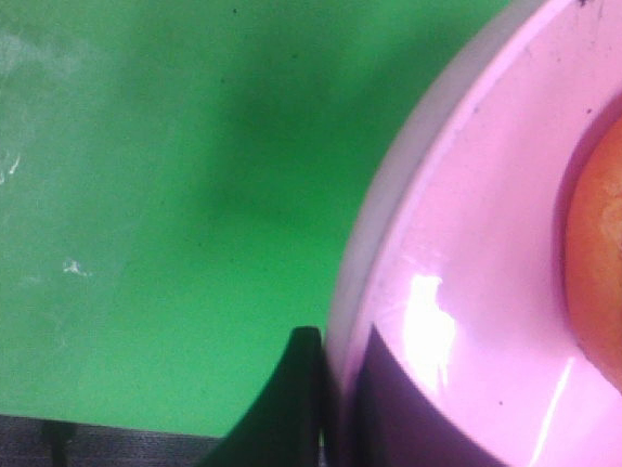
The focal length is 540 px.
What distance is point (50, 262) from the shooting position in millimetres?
179

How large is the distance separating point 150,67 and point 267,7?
4.4 cm

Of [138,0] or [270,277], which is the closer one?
[138,0]

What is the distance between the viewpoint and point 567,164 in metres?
0.138

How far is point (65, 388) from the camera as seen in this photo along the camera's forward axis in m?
0.192

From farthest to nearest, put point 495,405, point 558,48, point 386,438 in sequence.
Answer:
point 495,405
point 558,48
point 386,438

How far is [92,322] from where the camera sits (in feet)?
0.622

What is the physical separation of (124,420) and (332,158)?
0.409 feet

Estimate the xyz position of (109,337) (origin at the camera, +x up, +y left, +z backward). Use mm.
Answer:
(-36, 70, -194)

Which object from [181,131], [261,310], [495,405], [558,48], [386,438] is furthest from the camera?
[261,310]

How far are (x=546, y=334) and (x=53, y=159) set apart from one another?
154 mm

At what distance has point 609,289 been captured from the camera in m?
0.135

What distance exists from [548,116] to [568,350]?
0.067 m

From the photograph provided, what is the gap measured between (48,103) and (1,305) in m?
0.066

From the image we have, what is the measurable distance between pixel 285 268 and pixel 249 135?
0.177 ft

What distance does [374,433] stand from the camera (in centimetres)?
7.7

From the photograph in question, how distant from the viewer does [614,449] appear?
161 millimetres

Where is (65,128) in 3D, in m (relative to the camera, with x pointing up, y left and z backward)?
(0.032, 0.075, -0.169)

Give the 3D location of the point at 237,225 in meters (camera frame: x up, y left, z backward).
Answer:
(0.003, 0.027, -0.201)

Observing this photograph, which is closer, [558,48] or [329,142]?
[558,48]

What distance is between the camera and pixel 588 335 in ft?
0.474

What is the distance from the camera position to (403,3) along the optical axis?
7.94 inches

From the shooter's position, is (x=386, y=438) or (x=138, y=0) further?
(x=138, y=0)
